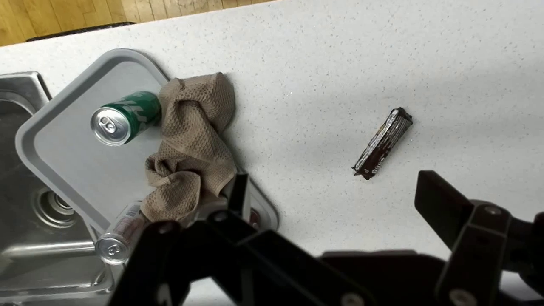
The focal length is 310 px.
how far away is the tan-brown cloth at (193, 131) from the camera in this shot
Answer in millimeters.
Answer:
around 452 mm
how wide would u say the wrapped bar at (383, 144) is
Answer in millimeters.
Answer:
around 33 mm
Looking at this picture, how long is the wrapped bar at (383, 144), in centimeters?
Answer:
around 12.2 cm
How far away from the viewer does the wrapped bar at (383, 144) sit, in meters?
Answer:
around 0.481 m
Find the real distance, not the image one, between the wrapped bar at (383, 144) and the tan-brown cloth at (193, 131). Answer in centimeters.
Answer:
around 28.9 cm
